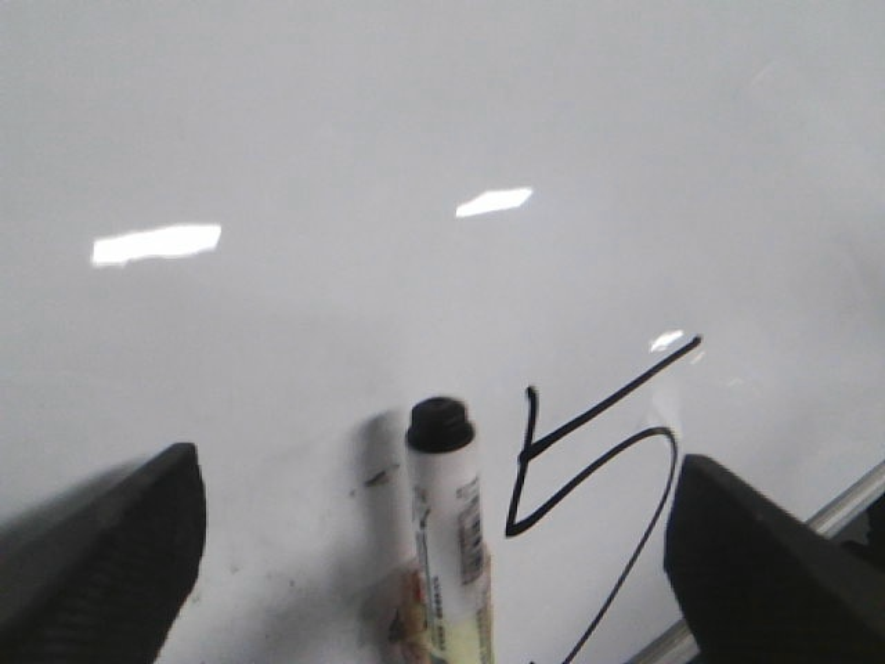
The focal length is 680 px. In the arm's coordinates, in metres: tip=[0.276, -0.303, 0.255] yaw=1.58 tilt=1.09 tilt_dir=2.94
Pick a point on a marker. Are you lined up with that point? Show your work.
Marker: at (450, 526)
Spot straight below the gripper: (313, 614)
Error right in the image ≈ 0.023 m
Error up in the image ≈ 0.016 m
Image right, in the arm's axes = (cos(yaw), sin(yaw)) = (cos(1.58), sin(1.58)) = (-0.009, 1.000)
Image up, in the arm's axes = (-sin(yaw), cos(yaw)) = (-1.000, -0.009)
Move = error right × image right + error up × image up = 0.023 × (-0.009, 1.000) + 0.016 × (-1.000, -0.009) = (-0.016, 0.023) m
Goal = tip + move = (0.276, -0.303) + (-0.016, 0.023) = (0.260, -0.280) m
Distance to move = √((-0.016)² + 0.023²) = 0.028 m
Lined up (within 0.02 m)? 0.028 ≥ 0.02, so no
